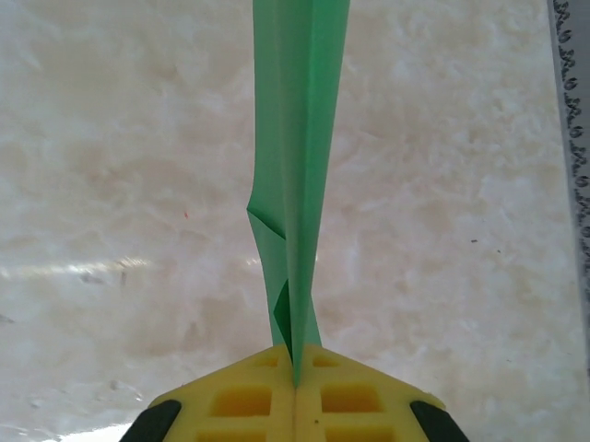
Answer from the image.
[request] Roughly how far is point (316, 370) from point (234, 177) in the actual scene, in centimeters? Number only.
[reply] 21.1
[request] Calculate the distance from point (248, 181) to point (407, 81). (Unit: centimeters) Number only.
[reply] 17.4
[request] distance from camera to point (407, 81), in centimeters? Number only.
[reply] 32.3
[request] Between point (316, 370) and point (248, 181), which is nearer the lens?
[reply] point (316, 370)
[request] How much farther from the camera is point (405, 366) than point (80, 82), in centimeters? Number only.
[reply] 6.1
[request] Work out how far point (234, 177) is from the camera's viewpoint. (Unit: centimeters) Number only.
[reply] 26.9
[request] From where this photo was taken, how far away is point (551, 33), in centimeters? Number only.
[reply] 38.5
